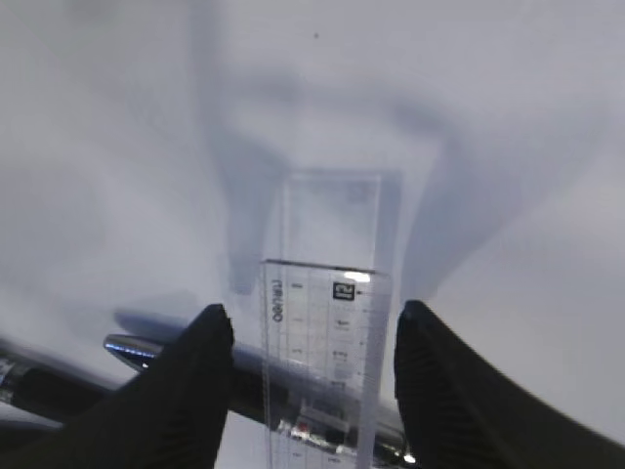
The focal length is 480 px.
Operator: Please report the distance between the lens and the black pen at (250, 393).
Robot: ~13.6 cm
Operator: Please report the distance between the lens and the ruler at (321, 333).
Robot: ~11.4 cm
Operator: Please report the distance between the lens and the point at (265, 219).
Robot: ~12.1 cm
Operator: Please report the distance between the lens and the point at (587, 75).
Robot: ~10.0 cm
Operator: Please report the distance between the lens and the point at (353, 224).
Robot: ~11.9 cm
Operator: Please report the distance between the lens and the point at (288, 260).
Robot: ~12.5 cm
